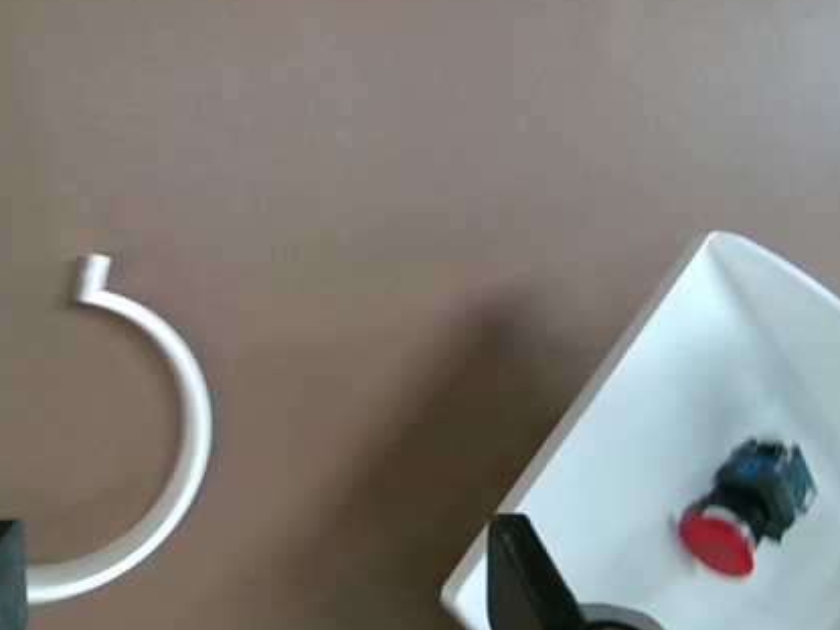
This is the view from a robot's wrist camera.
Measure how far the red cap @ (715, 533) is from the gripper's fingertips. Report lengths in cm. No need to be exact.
36 cm
